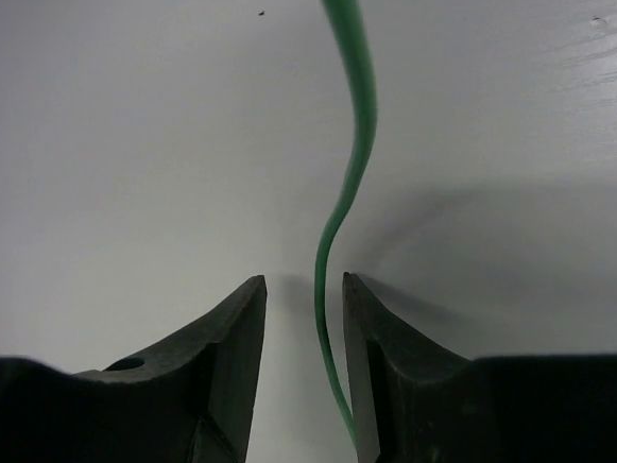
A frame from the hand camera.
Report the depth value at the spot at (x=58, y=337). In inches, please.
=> approx. 11.4 in
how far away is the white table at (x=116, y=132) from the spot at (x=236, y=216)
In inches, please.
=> approx. 3.7 in
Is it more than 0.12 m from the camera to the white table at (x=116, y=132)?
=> yes
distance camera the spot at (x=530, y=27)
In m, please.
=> approx. 0.108 m
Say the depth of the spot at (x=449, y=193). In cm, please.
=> approx. 12.6 cm
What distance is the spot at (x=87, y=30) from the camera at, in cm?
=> approx. 22.4 cm
